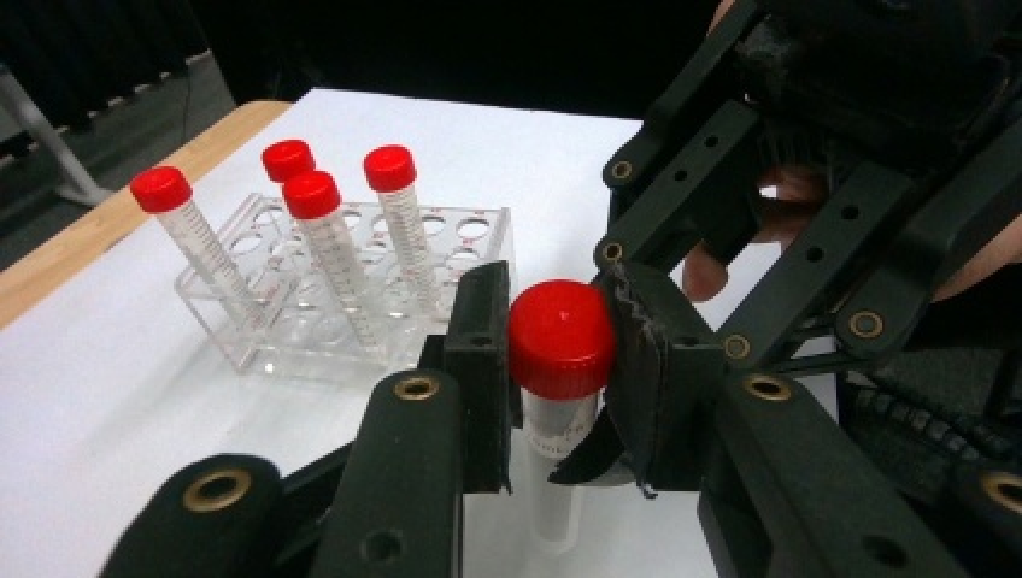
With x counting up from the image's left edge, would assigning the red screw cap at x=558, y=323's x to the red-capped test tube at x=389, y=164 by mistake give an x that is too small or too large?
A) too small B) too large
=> B)
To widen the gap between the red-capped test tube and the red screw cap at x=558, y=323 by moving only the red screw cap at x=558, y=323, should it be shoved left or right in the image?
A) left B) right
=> B)
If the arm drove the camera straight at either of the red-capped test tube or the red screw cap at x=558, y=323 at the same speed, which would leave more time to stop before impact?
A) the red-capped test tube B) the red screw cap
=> A)
